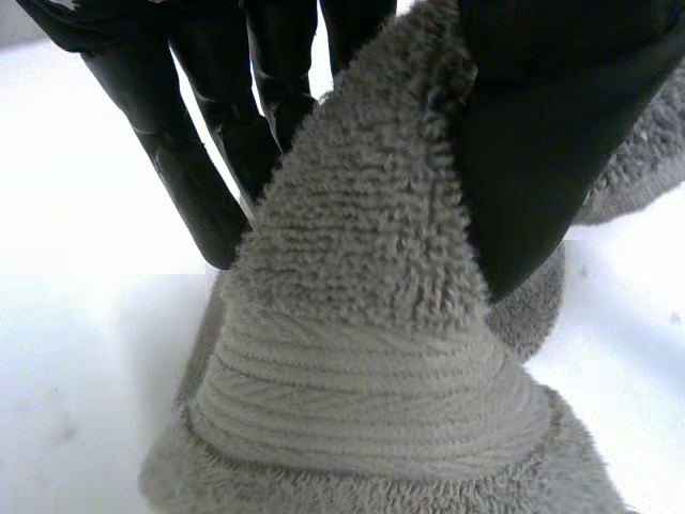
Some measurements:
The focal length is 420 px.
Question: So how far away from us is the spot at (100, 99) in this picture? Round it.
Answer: 44 centimetres

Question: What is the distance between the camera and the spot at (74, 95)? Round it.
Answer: 45 centimetres

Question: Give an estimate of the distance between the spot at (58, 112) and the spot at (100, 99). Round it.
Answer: 4 centimetres

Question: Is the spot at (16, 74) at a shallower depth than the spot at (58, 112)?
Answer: no

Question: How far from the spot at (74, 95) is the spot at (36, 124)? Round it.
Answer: 6 centimetres

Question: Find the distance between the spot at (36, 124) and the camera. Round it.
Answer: 41 centimetres

